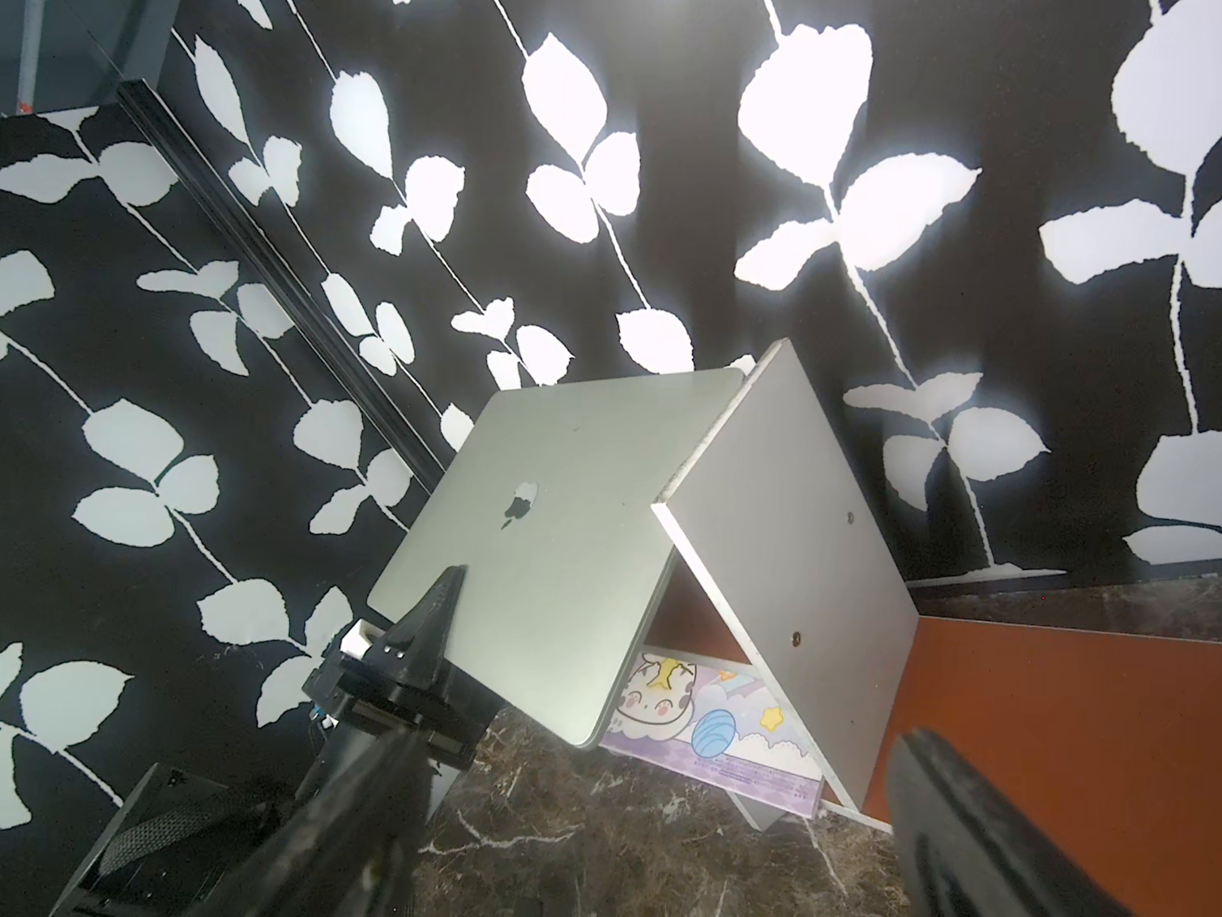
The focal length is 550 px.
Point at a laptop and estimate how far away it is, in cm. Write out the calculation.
Pixel: (536, 513)
Edges: (479, 680), (609, 380)
Size in pixels = √((609 − 479)² + (680 − 380)²) = 327 px
True size ≈ 20.2 cm
Depth = focal length × true size ÷ size in pixels = 550 × 20.2 ÷ 327 = 34.0 cm
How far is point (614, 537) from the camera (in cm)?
30.7
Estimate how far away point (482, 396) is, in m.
0.76
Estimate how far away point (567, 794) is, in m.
0.65
